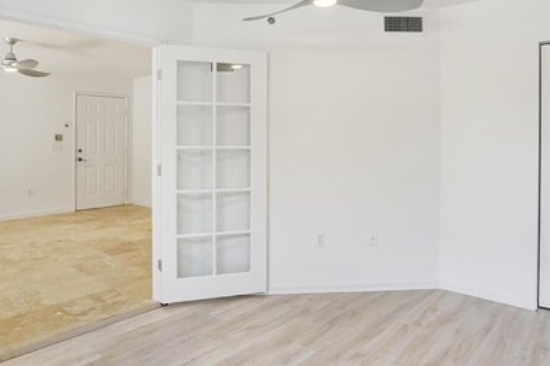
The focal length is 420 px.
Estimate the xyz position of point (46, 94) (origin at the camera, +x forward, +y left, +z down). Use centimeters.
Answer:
(700, 373, -147)

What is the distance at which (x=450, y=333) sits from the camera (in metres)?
2.97

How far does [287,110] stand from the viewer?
361 cm

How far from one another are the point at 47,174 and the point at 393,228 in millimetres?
5958

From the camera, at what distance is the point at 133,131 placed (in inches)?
321

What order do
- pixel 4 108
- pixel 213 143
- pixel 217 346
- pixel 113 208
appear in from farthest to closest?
pixel 113 208
pixel 4 108
pixel 213 143
pixel 217 346

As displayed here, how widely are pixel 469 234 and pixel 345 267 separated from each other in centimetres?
110

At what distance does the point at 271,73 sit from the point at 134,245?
298cm

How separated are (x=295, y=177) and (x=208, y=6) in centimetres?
164

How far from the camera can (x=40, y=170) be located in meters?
7.15

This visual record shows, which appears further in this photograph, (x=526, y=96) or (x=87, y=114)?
(x=87, y=114)

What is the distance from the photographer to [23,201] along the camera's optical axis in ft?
23.1

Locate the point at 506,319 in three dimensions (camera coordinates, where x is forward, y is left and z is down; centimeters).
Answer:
(318, -172, 100)

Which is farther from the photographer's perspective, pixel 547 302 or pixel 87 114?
pixel 87 114

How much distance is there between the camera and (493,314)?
3.28 m

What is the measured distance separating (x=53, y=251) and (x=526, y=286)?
485 centimetres

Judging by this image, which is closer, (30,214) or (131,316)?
(131,316)

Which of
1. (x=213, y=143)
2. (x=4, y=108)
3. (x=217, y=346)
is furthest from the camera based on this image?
(x=4, y=108)

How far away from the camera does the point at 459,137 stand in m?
3.56

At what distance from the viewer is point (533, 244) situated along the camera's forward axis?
329 centimetres

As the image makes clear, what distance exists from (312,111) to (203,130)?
3.10 feet

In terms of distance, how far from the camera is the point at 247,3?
137 inches

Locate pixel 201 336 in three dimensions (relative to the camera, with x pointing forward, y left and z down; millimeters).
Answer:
(3009, 485, 1018)
